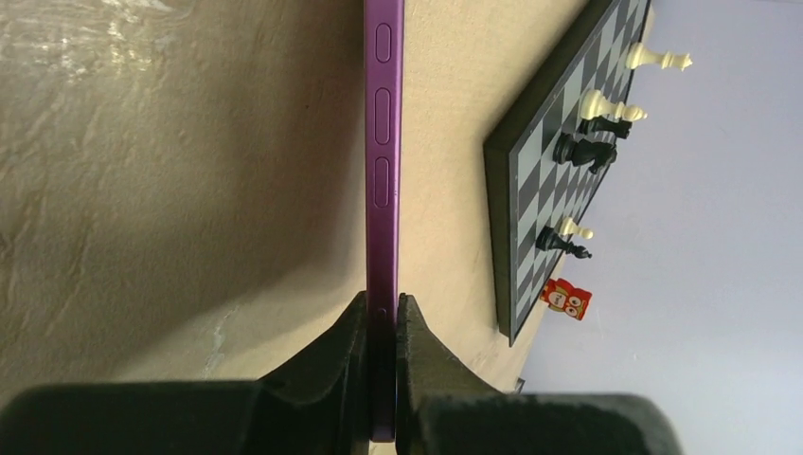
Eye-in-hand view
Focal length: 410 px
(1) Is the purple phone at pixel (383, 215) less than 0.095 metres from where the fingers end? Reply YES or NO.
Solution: YES
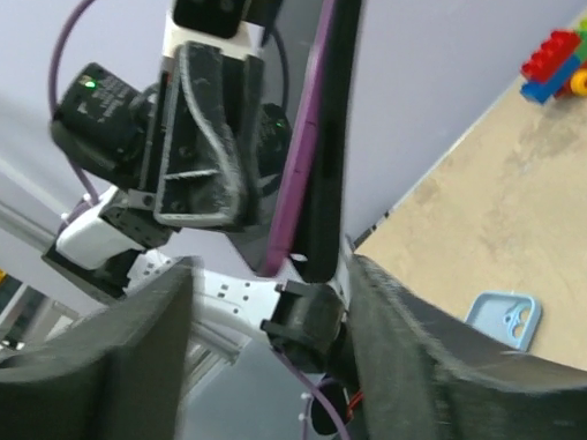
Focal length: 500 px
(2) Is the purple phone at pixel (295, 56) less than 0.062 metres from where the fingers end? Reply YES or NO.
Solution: NO
